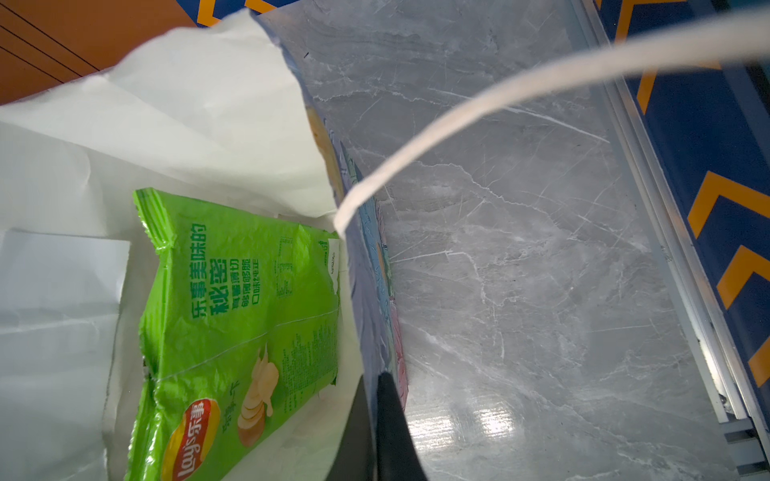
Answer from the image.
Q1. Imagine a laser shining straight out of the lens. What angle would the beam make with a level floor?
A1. 81°

